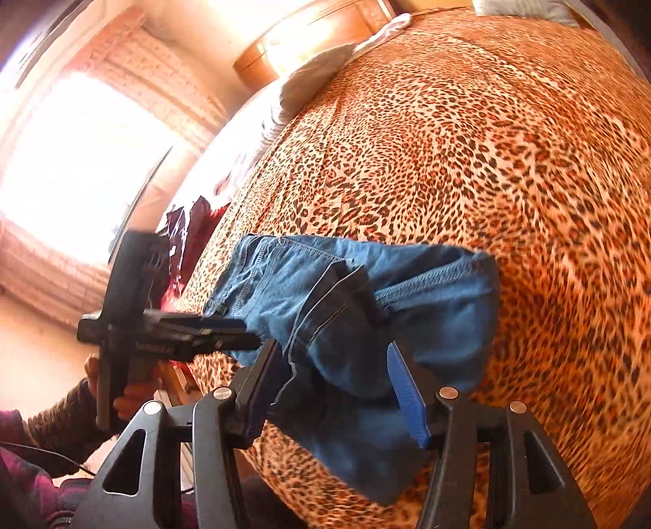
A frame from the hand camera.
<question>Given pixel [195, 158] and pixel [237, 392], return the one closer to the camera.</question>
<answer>pixel [237, 392]</answer>
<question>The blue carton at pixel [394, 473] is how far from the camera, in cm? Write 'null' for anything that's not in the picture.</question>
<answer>null</answer>
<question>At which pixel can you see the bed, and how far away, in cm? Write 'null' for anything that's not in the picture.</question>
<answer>[508, 162], 20.7 centimetres</answer>
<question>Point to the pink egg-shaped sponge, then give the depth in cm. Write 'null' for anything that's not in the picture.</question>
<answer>null</answer>
